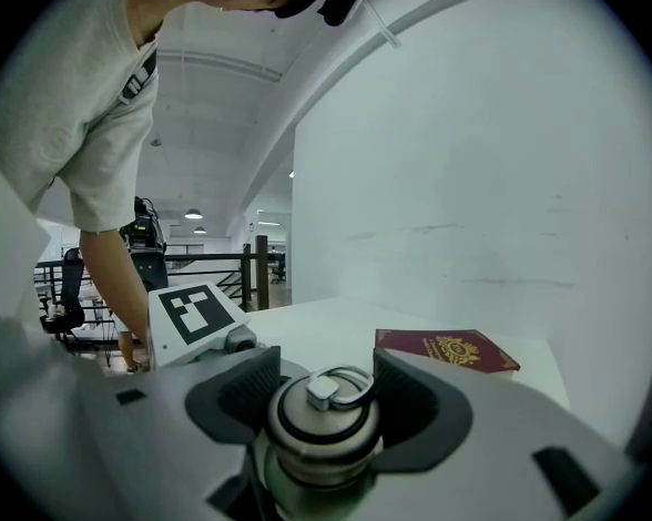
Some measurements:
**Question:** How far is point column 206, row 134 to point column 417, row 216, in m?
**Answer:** 3.925 metres

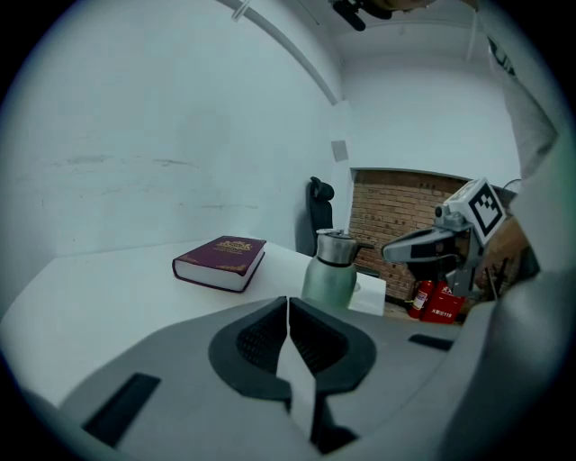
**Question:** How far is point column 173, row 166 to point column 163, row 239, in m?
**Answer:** 0.258 metres

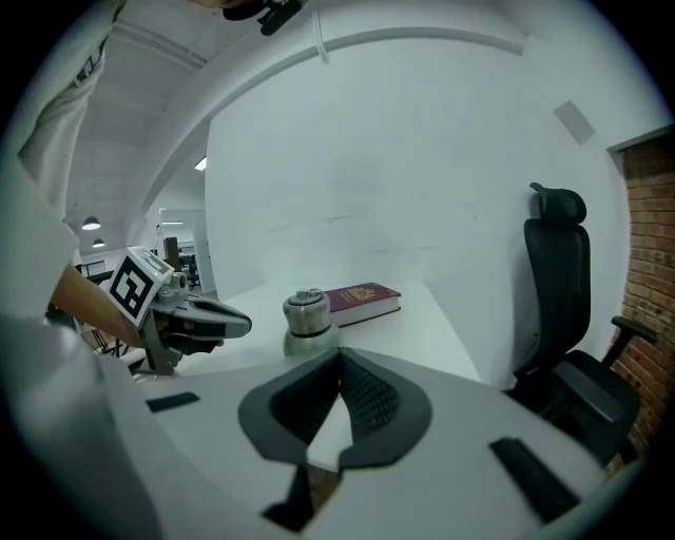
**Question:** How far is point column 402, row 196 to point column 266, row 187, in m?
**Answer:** 0.677 metres

